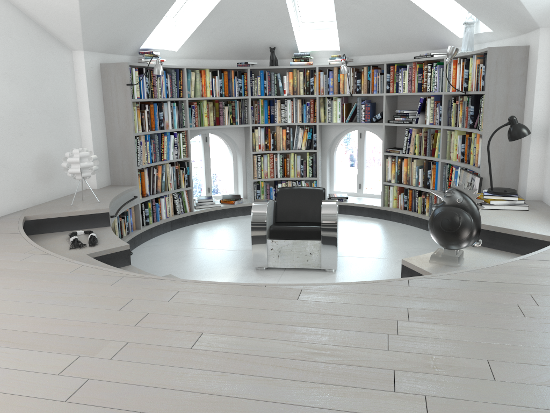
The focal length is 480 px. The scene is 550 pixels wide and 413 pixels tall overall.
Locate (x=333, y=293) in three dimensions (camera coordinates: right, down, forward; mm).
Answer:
(290, 505, 2366)

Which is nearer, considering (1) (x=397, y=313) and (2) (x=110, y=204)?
(1) (x=397, y=313)

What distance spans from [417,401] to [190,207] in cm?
510

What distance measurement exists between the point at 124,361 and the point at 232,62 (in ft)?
17.9

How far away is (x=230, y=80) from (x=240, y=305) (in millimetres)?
4628

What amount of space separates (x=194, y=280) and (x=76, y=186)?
3099 mm

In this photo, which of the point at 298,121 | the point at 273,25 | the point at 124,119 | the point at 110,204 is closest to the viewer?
the point at 110,204

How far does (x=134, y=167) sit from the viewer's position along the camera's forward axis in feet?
17.7

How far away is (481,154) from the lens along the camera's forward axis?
454 cm

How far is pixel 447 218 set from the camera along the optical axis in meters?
3.09

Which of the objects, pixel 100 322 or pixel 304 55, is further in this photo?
pixel 304 55

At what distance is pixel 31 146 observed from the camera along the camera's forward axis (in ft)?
14.6

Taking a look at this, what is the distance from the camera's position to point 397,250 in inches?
202

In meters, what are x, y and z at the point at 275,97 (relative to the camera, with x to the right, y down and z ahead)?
(0.00, -1.30, 6.56)

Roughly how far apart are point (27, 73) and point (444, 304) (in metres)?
4.08

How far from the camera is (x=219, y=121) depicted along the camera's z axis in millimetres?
6481

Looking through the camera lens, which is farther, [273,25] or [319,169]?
[319,169]

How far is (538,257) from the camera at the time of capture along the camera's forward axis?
9.24 ft

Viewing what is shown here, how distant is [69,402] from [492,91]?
13.9ft

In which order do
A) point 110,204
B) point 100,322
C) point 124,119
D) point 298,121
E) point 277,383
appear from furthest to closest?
point 298,121
point 124,119
point 110,204
point 100,322
point 277,383

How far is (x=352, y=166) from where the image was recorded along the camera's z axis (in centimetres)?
2943

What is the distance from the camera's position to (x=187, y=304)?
90.0 inches

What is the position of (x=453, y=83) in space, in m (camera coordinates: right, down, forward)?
(1.95, -1.19, 5.21)
